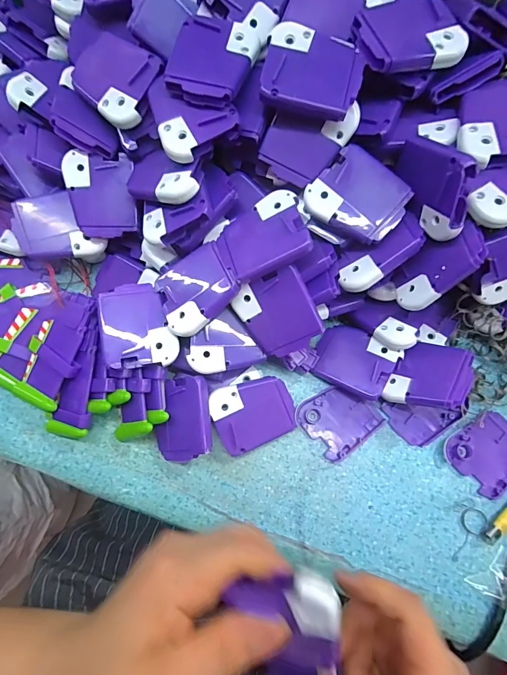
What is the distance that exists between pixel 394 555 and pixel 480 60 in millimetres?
345

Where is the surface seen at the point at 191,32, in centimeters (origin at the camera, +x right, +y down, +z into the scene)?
(-4.0, -19.8, 24.2)

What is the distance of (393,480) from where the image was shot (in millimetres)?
294

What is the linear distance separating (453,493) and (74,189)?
36.9cm

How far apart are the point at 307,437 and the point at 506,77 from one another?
0.936 ft

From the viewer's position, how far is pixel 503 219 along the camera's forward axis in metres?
0.230

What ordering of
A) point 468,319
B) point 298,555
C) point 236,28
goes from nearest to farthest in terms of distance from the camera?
point 236,28, point 298,555, point 468,319

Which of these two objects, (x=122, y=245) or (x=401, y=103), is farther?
(x=122, y=245)

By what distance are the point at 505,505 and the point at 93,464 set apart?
31.5cm

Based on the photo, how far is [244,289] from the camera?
26.4 centimetres

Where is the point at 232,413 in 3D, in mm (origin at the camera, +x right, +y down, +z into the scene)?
(-16, 58, 284)

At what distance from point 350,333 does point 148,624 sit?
229mm

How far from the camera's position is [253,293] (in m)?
0.264

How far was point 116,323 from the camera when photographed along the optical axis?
26.9cm

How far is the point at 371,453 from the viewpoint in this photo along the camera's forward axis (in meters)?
0.299

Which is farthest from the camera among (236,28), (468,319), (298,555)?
(468,319)

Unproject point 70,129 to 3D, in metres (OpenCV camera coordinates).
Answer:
(-0.128, -0.145, 0.261)

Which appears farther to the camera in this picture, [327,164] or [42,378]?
[42,378]

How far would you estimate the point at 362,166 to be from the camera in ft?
0.826

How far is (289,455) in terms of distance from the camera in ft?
0.972

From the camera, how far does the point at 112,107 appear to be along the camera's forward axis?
0.252m

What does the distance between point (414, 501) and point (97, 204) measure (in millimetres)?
333

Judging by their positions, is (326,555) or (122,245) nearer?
(326,555)
